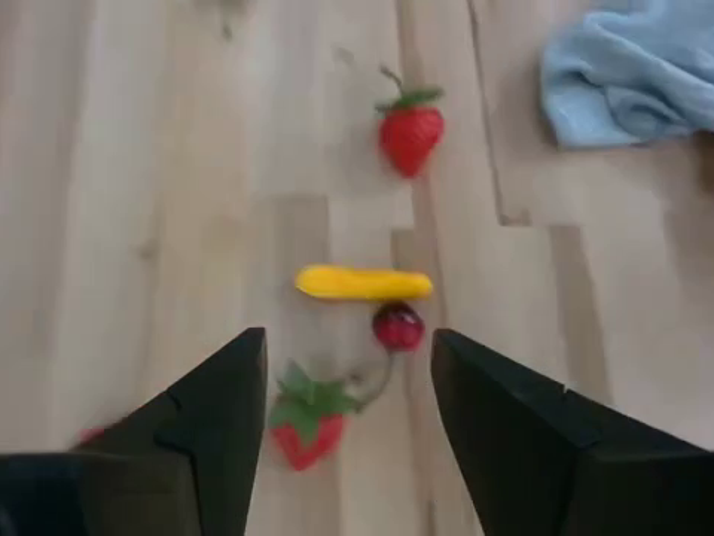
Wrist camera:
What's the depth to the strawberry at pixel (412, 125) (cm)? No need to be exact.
23
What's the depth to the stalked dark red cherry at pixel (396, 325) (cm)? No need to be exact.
22
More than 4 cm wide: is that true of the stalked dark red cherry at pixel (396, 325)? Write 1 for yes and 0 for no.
0
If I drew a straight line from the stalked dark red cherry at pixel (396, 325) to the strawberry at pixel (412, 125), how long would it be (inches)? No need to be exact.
4
